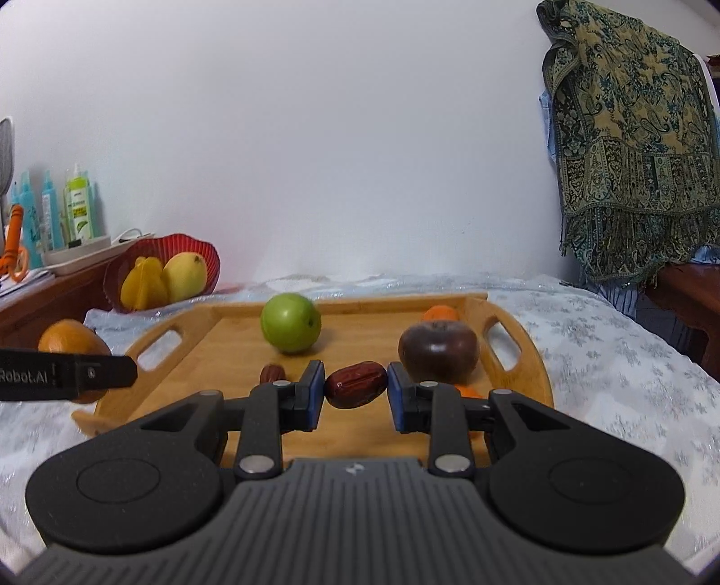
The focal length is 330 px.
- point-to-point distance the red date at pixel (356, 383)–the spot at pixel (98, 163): 0.958 metres
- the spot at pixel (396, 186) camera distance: 0.662 metres
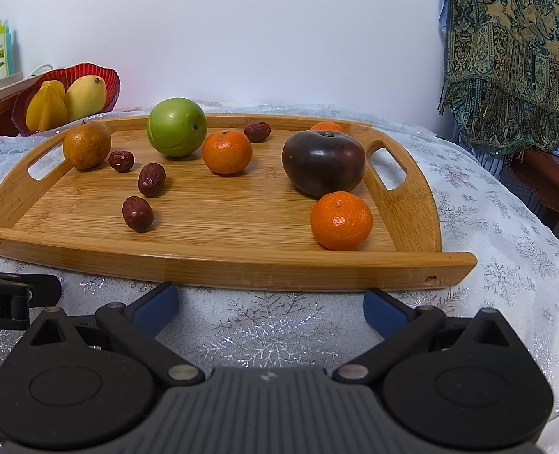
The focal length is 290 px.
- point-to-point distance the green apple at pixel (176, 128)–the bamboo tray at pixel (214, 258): 0.152 metres
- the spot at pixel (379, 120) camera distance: 0.478 metres
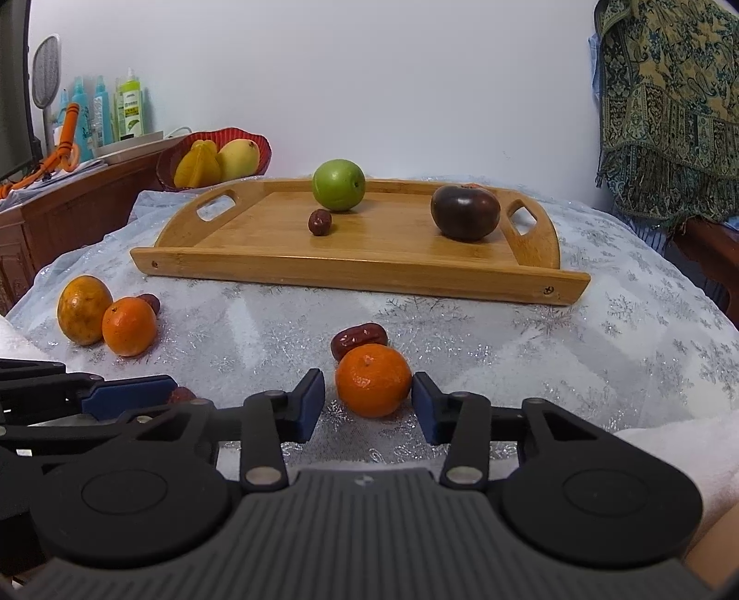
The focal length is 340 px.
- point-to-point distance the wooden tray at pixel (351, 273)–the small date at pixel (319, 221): 0.095 metres
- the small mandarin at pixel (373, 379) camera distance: 0.134 metres
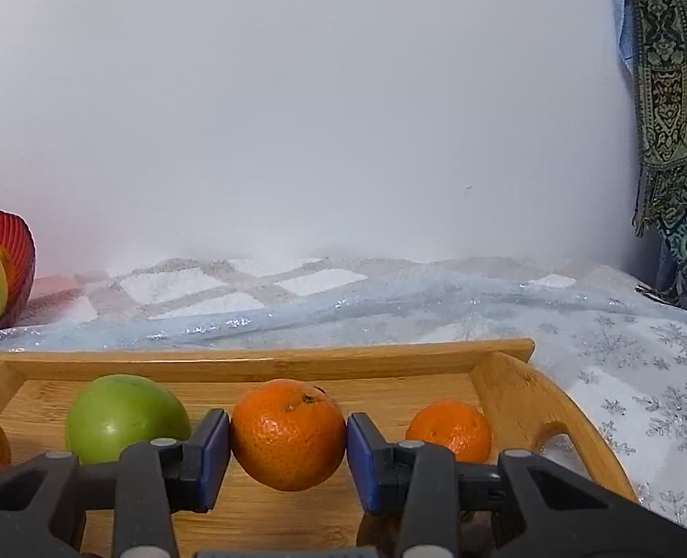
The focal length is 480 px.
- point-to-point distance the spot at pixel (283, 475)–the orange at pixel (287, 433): 0.012 metres
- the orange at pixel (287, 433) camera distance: 0.130 metres
